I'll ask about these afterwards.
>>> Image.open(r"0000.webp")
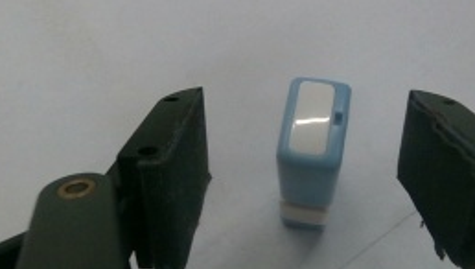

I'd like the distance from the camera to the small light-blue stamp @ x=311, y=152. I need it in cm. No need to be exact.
8 centimetres.

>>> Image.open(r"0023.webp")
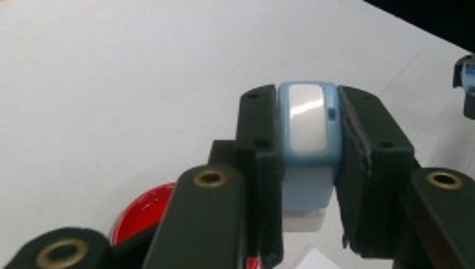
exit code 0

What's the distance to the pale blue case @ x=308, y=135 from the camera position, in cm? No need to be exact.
10 centimetres.

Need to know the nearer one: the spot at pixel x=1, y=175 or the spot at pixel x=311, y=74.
The spot at pixel x=1, y=175.

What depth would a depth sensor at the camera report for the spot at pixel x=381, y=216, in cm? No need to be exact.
8 centimetres.

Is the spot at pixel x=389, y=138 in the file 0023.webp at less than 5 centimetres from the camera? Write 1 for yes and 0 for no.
0

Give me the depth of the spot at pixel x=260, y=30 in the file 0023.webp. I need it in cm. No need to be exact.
40 centimetres.

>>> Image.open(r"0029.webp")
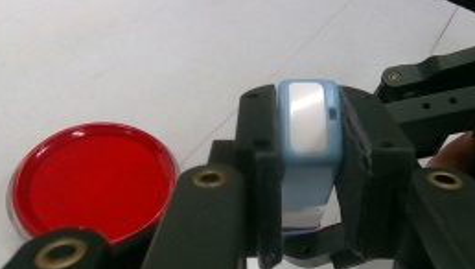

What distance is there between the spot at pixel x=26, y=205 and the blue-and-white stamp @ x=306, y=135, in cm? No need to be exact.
15 centimetres.

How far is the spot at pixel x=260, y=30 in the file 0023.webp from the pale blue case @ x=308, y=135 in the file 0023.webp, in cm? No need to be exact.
32 centimetres.

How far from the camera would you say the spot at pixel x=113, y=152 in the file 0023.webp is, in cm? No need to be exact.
26 centimetres.

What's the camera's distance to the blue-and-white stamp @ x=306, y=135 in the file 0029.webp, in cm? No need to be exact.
10 centimetres.

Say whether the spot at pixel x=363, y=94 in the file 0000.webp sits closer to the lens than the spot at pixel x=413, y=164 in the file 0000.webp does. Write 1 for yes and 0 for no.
0

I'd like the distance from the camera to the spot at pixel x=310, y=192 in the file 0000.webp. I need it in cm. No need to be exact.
10 centimetres.

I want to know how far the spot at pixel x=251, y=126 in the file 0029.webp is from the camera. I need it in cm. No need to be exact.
9 centimetres.

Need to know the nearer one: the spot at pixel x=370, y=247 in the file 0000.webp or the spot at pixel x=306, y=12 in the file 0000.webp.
The spot at pixel x=370, y=247 in the file 0000.webp.

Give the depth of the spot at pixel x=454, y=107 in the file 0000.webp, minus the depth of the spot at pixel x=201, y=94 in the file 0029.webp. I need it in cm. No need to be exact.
-19 centimetres.

